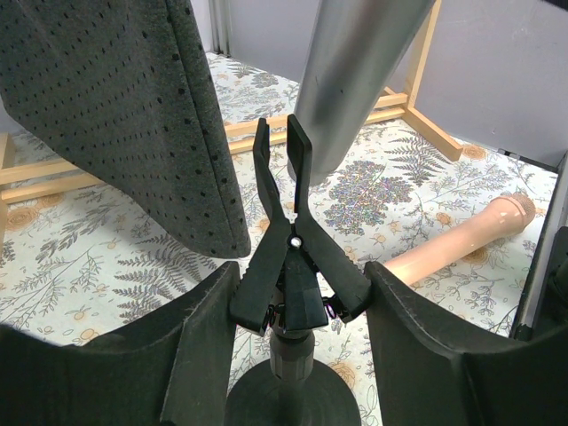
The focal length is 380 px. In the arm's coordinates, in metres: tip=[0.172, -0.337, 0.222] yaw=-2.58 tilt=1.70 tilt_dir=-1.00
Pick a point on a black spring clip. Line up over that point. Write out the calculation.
Black spring clip: pixel (286, 235)
Where the gripper would land: (305, 265)
Offset right in the picture ≈ -0.008 m
Offset up in the picture ≈ -0.001 m
Picture right, in the arm's axes = (cos(yaw), sin(yaw)) = (cos(-2.58), sin(-2.58)) = (-0.846, -0.533)
Picture up, in the arm's axes = (-sin(yaw), cos(yaw)) = (0.533, -0.846)
Move = offset right * picture right + offset up * picture up = -0.008 * (-0.846, -0.533) + (-0.001) * (0.533, -0.846) = (0.006, 0.005) m
New position = tip + move = (0.172, -0.337) + (0.006, 0.005) = (0.178, -0.332) m
Distance to move = sqrt(0.006^2 + 0.005^2) = 0.008 m
Lined up before the move (within 0.02 m)? 0.008 < 0.02, so yes
